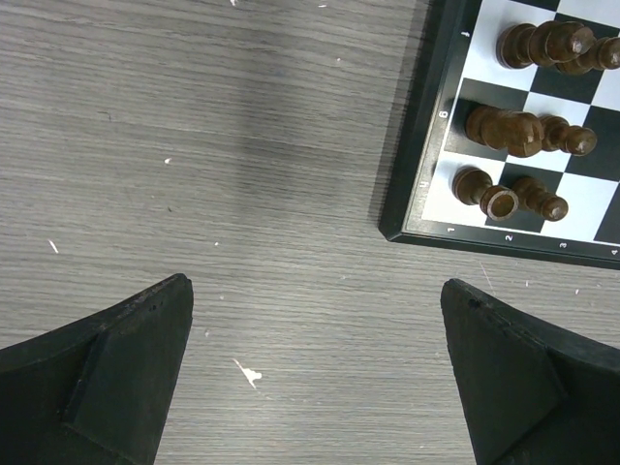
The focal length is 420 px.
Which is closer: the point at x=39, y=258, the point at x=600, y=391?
The point at x=600, y=391.

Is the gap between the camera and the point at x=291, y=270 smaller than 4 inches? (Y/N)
N.

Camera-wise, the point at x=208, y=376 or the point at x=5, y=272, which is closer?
The point at x=5, y=272.

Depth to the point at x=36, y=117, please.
Approximately 7.0 inches.

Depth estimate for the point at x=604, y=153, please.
Approximately 7.6 inches.

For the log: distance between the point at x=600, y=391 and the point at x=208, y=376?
Approximately 8.2 inches.

